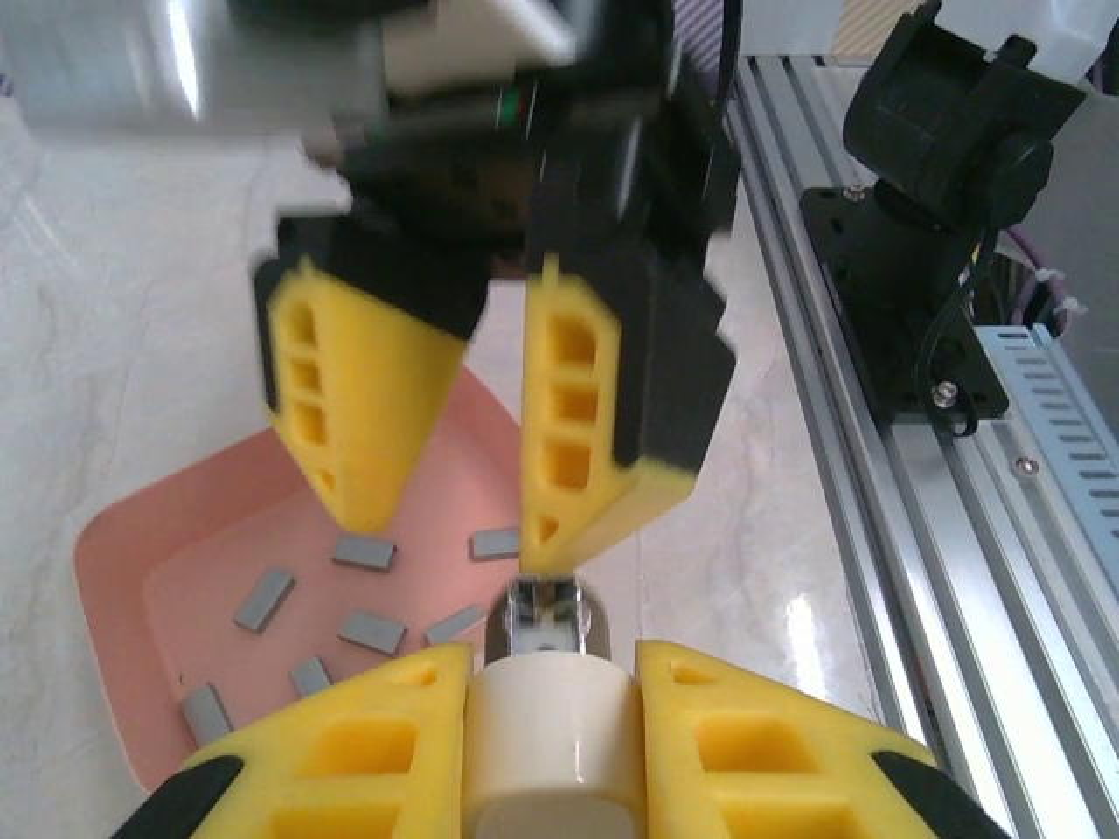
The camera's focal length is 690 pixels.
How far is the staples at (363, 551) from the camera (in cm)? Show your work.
Actual size: about 2.7 cm
Opposite edges: (335, 548), (393, 556)
Size in pixels = sqrt((393 - 335)^2 + (556 - 548)^2) = 59 px
Depth = focal length * actual size / size in pixels = 690 * 2.7 / 59 = 31.6 cm
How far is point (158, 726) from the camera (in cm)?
25.0
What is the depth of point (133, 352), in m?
0.396
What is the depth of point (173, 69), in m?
0.085
